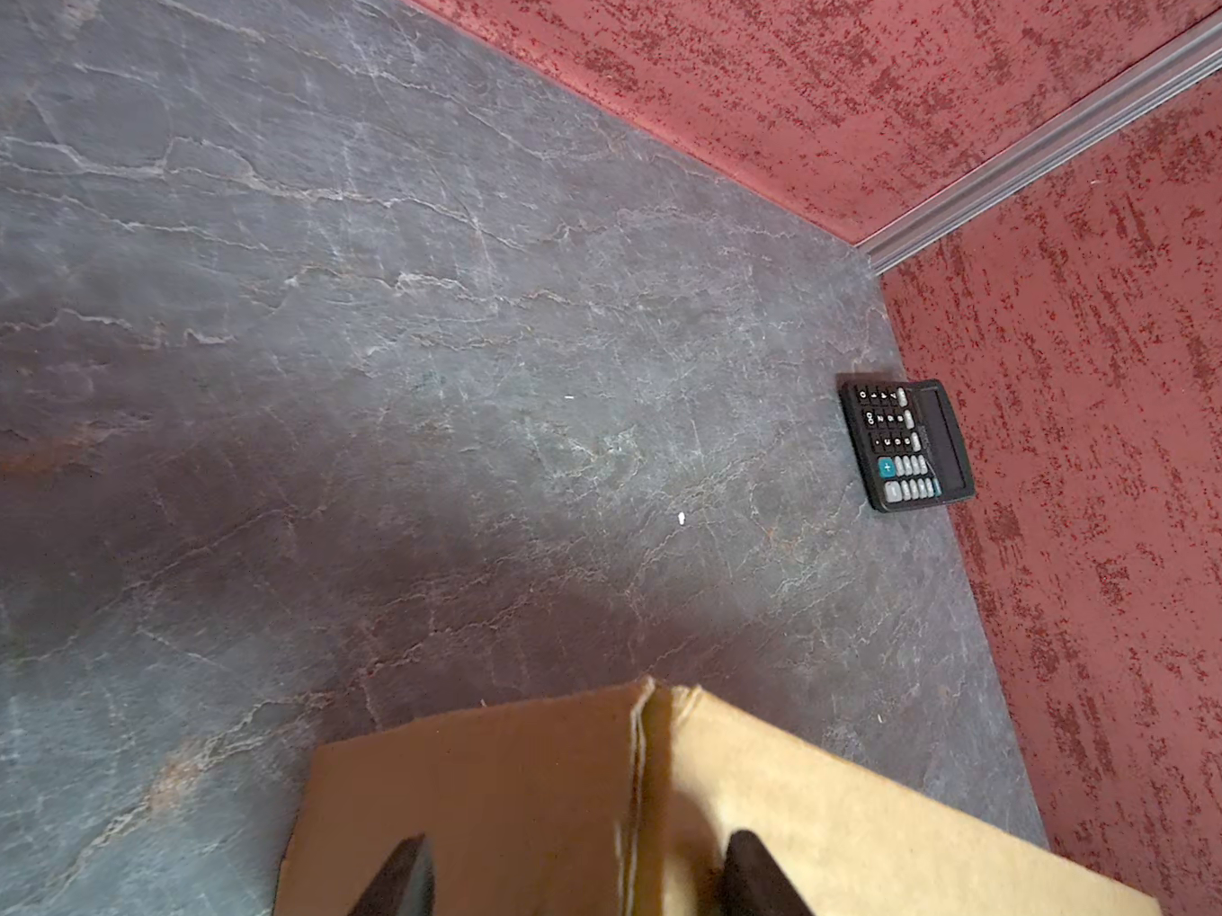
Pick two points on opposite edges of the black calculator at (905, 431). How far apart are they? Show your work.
Physical size: about 11.6 cm
Endpoints: (893, 382), (924, 507)
Size in pixels = sqrt((924 - 893)^2 + (507 - 382)^2) = 129 px
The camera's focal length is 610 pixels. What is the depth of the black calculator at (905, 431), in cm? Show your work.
Depth = focal length * physical size / size in pixels = 610 * 11.6 / 129 = 54.9 cm
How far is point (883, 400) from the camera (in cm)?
57.1
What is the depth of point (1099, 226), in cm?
60.7
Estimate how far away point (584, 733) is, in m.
0.10
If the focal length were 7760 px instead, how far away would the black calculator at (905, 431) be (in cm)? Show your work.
Depth = focal length * physical size / size in pixels = 7760 * 11.6 / 129 = 697.8 cm
